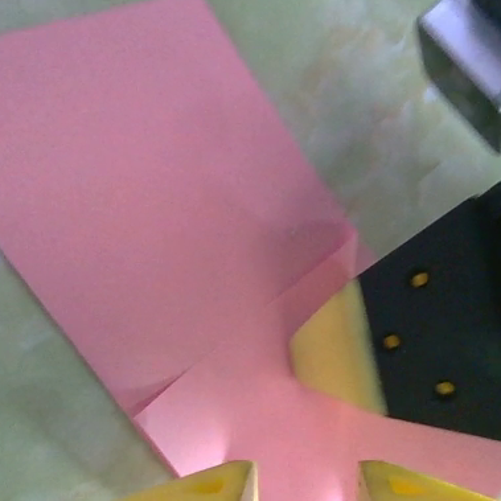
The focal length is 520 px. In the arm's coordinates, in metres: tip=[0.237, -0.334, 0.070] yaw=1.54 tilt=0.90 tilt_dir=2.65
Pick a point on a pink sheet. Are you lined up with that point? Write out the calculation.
Pink sheet: at (113, 143)
Spot straight below the gripper: (201, 446)
Offset right in the picture ≈ -0.035 m
Offset up in the picture ≈ 0.084 m
Picture right, in the arm's axes = (cos(yaw), sin(yaw)) = (cos(1.54), sin(1.54)) = (0.031, 1.000)
Picture up, in the arm's axes = (-sin(yaw), cos(yaw)) = (-1.000, 0.031)
Move = offset right × picture right + offset up × picture up = -0.035 × (0.031, 1.000) + 0.084 × (-1.000, 0.031) = (-0.085, -0.032) m
Goal = tip + move = (0.237, -0.334) + (-0.085, -0.032) = (0.152, -0.366) m
Distance to move = √((-0.085)² + (-0.032)²) = 0.091 m
Lined up (within 0.02 m)? 0.091 ≥ 0.02, so no
